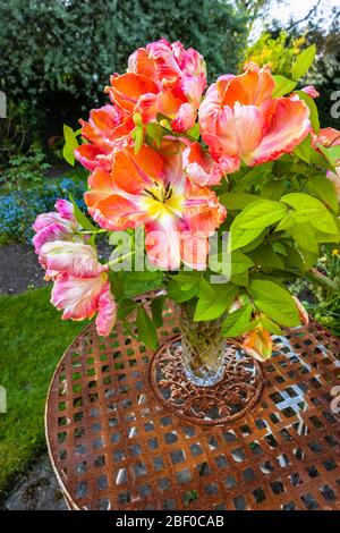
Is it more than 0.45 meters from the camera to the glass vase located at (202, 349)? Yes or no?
Yes.
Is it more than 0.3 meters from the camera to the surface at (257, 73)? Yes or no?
Yes.
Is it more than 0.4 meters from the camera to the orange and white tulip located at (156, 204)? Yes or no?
Yes.
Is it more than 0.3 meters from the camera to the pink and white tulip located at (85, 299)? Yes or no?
Yes.
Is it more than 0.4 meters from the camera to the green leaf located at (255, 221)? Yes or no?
Yes.
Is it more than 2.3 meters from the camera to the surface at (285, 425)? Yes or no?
No.
